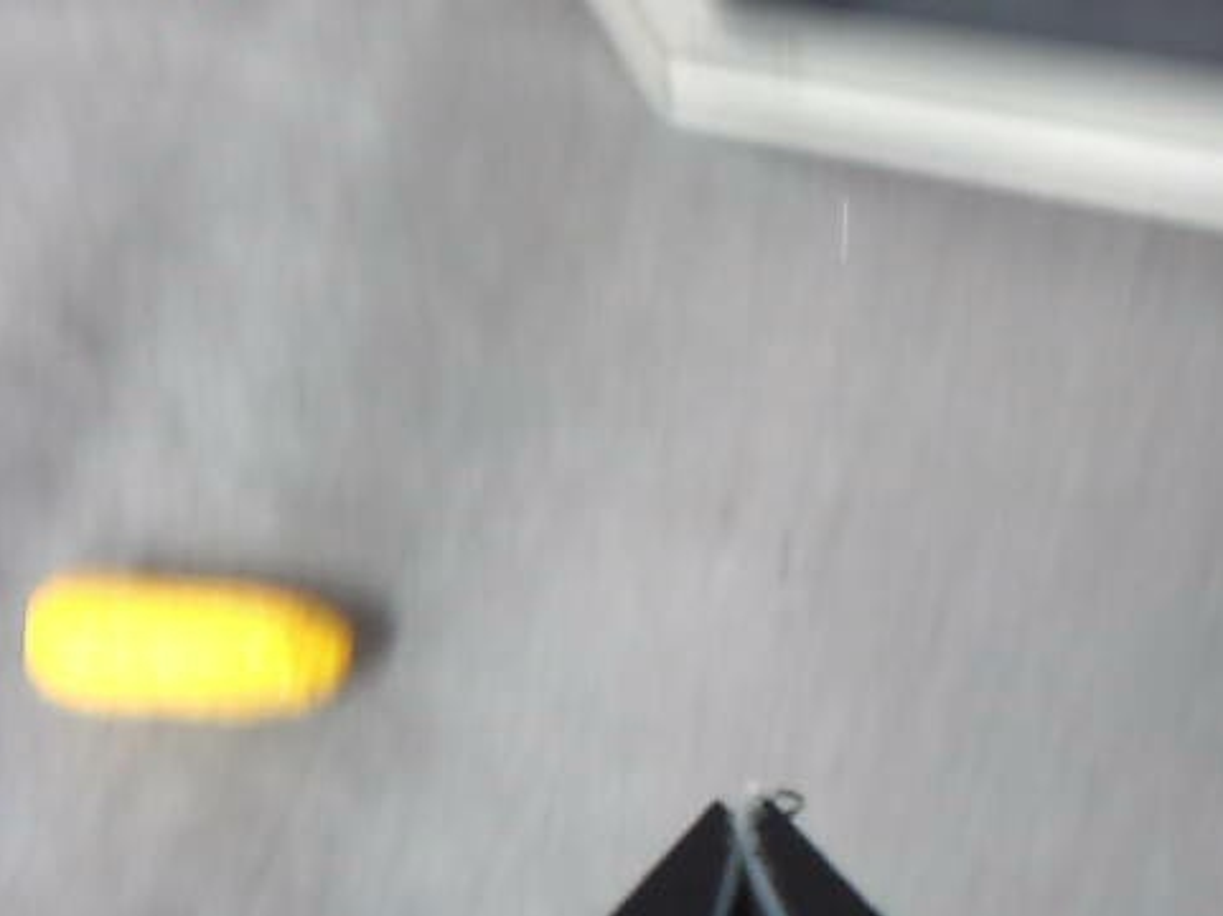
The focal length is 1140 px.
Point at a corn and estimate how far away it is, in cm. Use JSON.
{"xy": [113, 642], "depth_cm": 40.9}
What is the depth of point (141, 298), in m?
0.494
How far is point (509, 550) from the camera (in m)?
0.417
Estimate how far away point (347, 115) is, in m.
0.478
